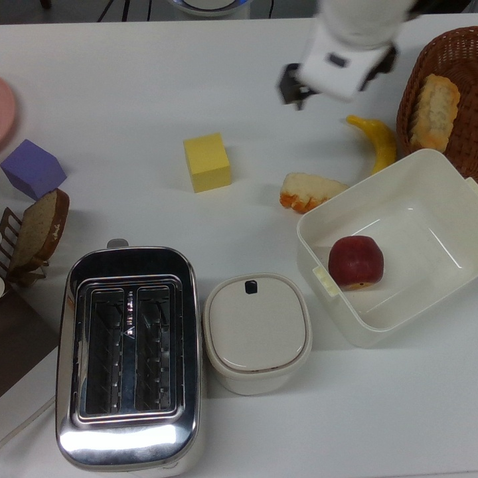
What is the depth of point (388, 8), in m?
0.54
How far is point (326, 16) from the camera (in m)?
0.59
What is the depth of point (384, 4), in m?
0.53
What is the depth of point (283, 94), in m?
0.76
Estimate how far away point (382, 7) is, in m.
0.53
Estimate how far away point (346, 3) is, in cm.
54.3
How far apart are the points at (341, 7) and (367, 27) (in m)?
0.03
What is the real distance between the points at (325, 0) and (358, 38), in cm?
4.9
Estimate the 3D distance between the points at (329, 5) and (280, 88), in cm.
18.8
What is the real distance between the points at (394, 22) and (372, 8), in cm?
5.5
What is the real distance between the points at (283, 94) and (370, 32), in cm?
19.5
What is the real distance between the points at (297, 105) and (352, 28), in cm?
22.7
